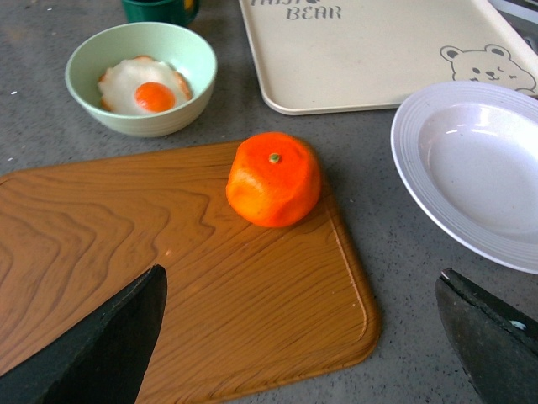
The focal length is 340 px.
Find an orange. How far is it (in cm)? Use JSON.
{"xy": [275, 180], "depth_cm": 23.2}
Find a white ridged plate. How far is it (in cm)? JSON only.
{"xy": [479, 168], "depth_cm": 32.9}
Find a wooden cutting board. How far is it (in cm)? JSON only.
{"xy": [127, 269], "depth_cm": 24.7}
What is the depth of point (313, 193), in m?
0.247
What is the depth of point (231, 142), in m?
0.315
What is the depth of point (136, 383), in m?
0.084
